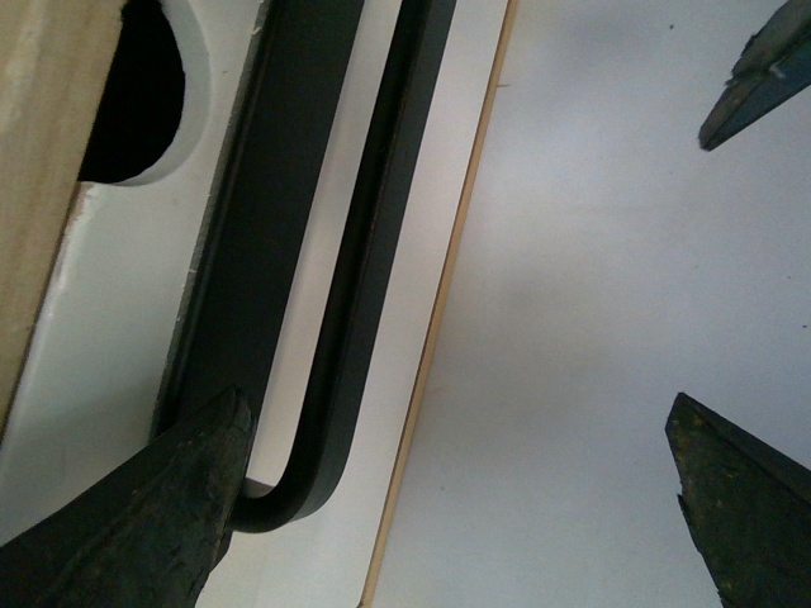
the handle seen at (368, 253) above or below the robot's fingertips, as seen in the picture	above
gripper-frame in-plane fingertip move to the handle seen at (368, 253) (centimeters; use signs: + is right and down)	[-1.6, -3.1]
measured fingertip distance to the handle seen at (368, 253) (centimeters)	3.6
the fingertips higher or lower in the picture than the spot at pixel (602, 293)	lower
